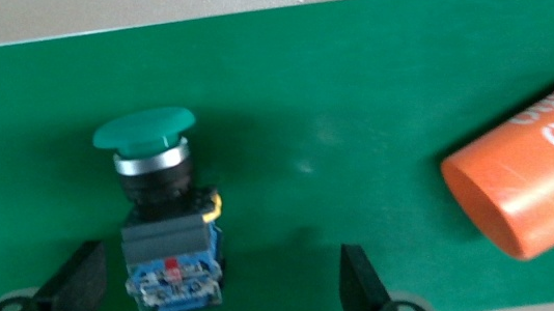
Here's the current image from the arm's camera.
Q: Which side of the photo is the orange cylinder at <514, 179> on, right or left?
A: right
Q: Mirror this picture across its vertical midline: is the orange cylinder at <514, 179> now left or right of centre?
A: left
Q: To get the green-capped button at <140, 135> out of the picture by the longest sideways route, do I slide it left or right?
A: right
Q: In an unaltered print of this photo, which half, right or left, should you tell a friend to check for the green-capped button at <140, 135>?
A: left
